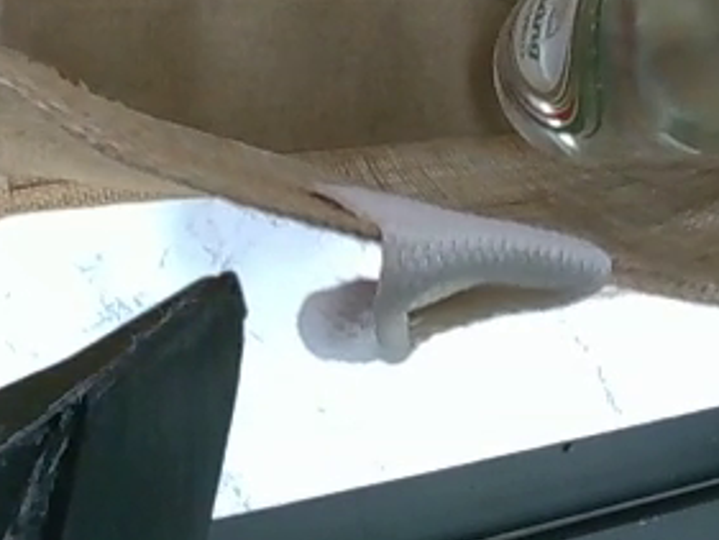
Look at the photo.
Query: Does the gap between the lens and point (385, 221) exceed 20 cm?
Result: nope
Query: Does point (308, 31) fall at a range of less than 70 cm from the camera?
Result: yep
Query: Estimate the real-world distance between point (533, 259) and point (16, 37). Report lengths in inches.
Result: Going straight from point (533, 259) to point (16, 37) covers 10.9 in.
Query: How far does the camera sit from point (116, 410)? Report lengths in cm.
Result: Seen from the camera, point (116, 410) lies at a depth of 10.5 cm.
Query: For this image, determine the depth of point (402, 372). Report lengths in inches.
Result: From where the picture was taken, point (402, 372) is about 16.1 in away.
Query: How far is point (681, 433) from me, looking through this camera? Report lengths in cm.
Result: The camera is separated from point (681, 433) by 44.0 cm.
